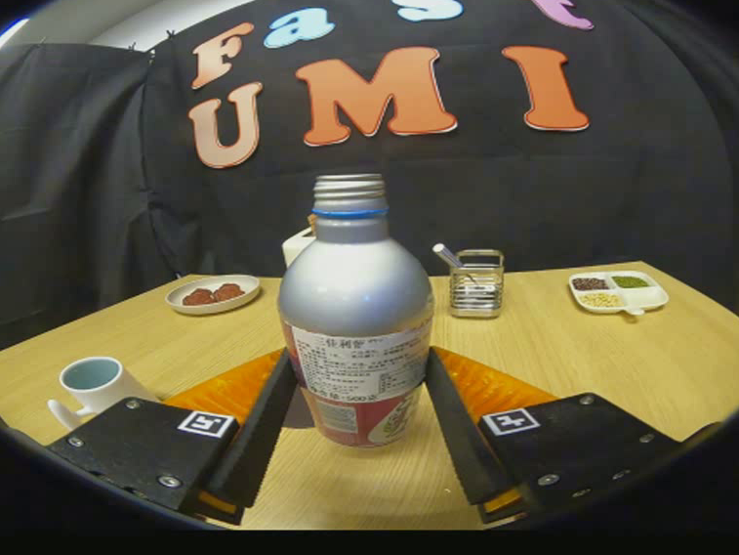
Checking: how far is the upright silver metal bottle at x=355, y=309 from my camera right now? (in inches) 4.1 in.
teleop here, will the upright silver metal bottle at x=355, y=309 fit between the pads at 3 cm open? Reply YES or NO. NO.
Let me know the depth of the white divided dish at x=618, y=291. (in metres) 0.375 m.
